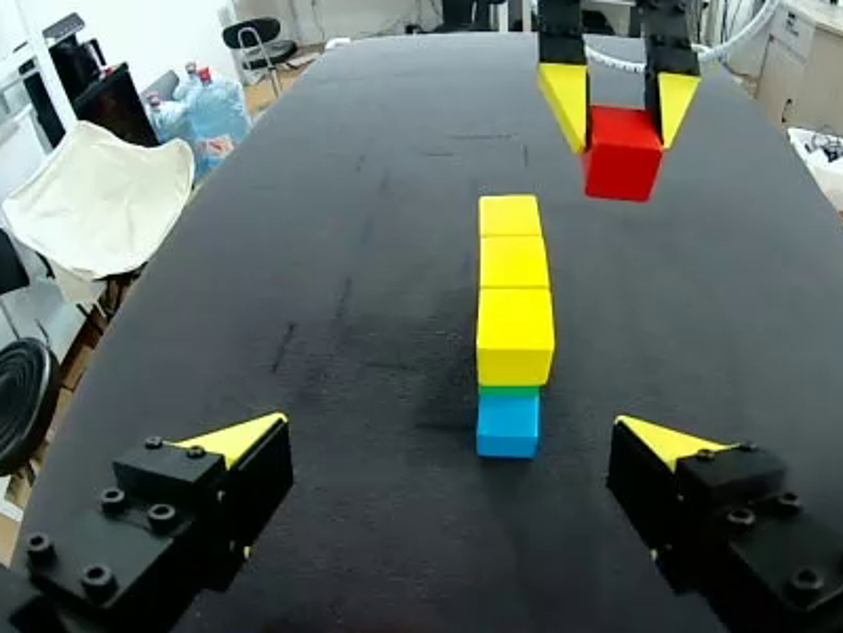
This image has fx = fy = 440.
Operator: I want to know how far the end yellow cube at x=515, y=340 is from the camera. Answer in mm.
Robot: 172 mm.
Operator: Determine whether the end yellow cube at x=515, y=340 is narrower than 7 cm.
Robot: Yep.
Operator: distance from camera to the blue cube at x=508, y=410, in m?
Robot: 0.210 m.
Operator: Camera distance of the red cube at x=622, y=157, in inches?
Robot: 6.7 in.
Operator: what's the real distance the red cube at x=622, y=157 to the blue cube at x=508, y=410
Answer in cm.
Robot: 13.0 cm.
